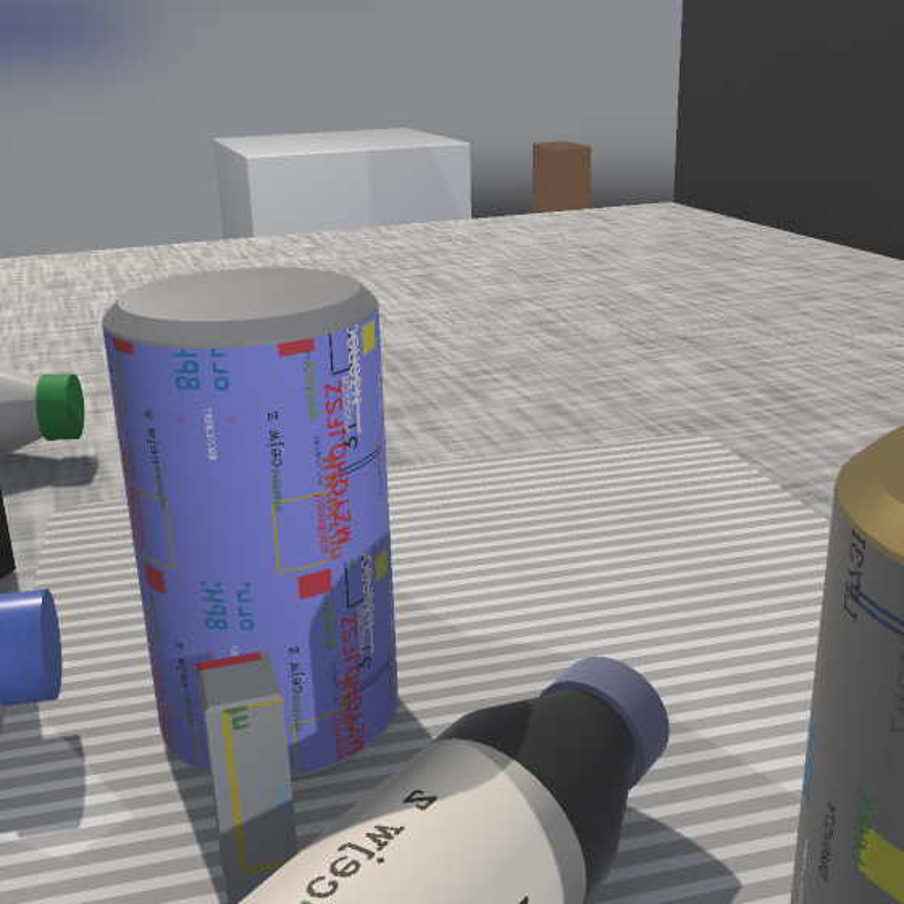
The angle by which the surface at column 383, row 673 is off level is 90 degrees.
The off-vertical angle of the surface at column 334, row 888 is 88 degrees.
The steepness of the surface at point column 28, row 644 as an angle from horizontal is 59 degrees.
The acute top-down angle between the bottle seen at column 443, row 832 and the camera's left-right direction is 54 degrees.
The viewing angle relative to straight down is 69 degrees.
